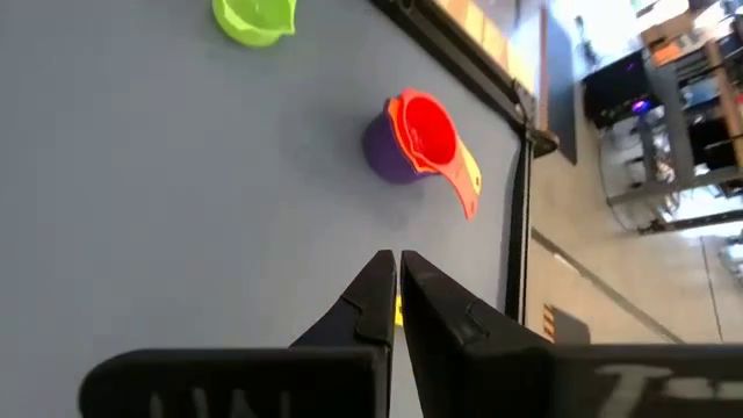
**Question:** Please estimate how far the purple cup near x=386, y=148 lies ahead of the gripper tips along its pointing axis.
(A) 0.260 m
(B) 0.127 m
**Answer:** A

**Question:** Does the ray from the fingers go within 0.043 m of the purple cup near x=386, y=148?
(A) No
(B) Yes
**Answer:** B

